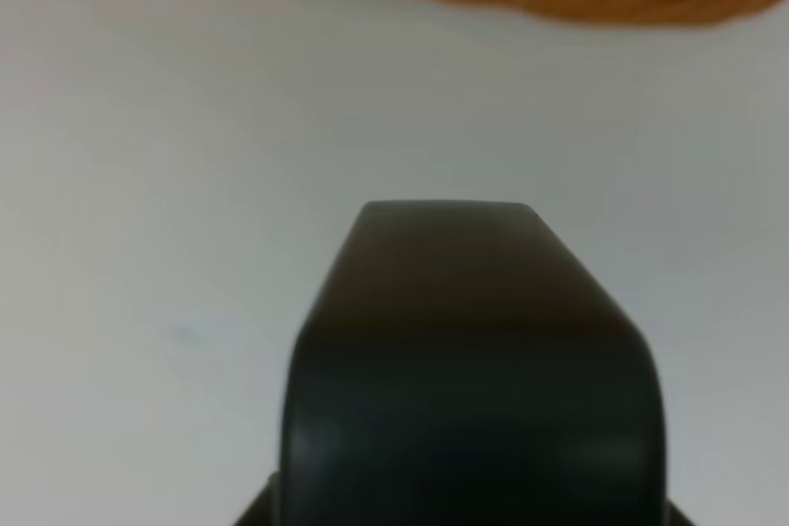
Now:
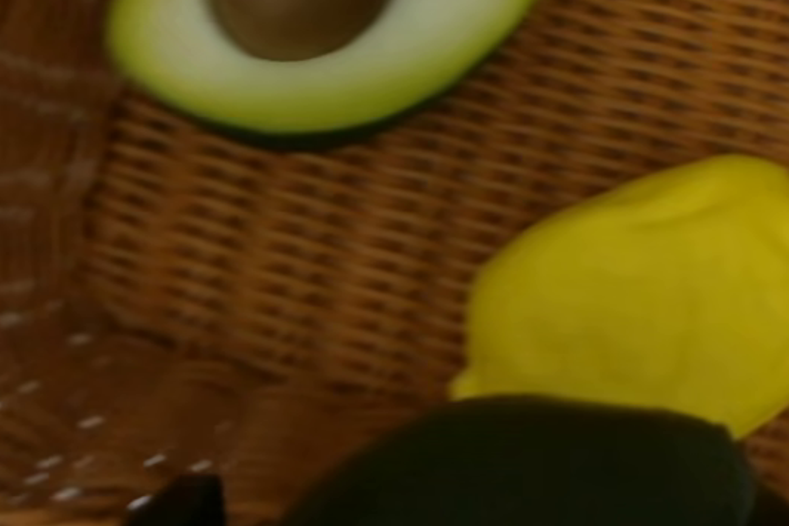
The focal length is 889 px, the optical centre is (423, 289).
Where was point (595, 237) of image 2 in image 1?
out of view
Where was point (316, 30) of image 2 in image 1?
out of view
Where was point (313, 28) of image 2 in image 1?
out of view
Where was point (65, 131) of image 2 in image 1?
out of view
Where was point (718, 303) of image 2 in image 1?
out of view
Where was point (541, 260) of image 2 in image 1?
out of view
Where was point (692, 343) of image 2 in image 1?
out of view
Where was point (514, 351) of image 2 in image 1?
out of view
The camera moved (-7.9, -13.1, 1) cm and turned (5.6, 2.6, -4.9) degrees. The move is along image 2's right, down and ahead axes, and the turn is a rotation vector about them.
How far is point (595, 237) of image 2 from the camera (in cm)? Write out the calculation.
Match in image 1: out of view, so can't triangulate
Estimated depth ≈ 19.6 cm
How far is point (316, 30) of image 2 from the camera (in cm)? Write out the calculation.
Match in image 1: out of view, so can't triangulate
Estimated depth ≈ 20.5 cm
